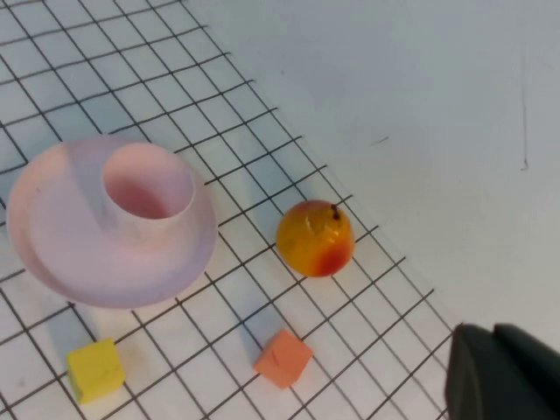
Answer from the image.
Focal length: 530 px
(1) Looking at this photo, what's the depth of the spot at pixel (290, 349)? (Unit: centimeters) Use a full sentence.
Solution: The camera is separated from the spot at pixel (290, 349) by 48 cm.
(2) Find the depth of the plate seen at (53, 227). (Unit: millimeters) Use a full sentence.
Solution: The distance between the lens and the plate seen at (53, 227) is 498 mm.
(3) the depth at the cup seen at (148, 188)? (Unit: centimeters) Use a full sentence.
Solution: From the viewpoint of this photo, the cup seen at (148, 188) is 53 cm away.
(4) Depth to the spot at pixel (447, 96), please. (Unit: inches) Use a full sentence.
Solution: Measured from the camera, the spot at pixel (447, 96) is 20 in away.
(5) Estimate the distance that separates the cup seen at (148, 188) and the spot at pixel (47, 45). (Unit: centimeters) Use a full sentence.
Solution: The distance separating the cup seen at (148, 188) and the spot at pixel (47, 45) is roughly 21 cm.
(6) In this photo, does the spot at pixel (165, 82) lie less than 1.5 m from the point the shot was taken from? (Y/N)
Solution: Y.
